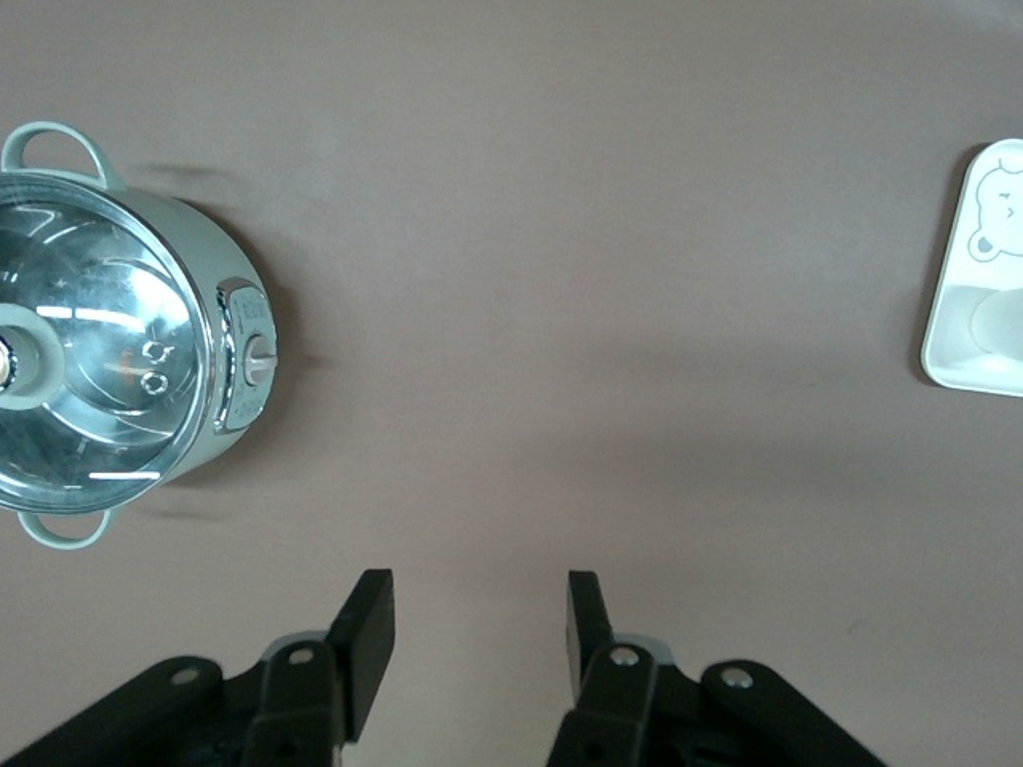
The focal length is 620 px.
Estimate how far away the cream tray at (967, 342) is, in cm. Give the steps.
Physical size ≈ 20.7 cm
Edges: (971, 160), (971, 390)
Size in the image = 390 - 160 = 230 px
Distance from the camera = focal length × physical size / size in the image = 620 × 20.7 / 230 = 55.8 cm
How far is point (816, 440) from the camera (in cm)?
59.0
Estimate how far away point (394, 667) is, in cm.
62.6
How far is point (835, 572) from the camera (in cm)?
61.4
